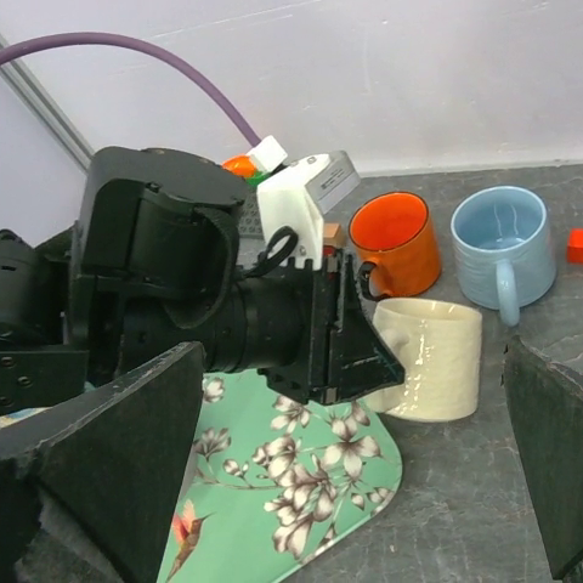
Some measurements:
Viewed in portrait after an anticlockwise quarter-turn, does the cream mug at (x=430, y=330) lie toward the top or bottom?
Top.

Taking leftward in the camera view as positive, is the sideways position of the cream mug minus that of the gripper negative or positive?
Negative.

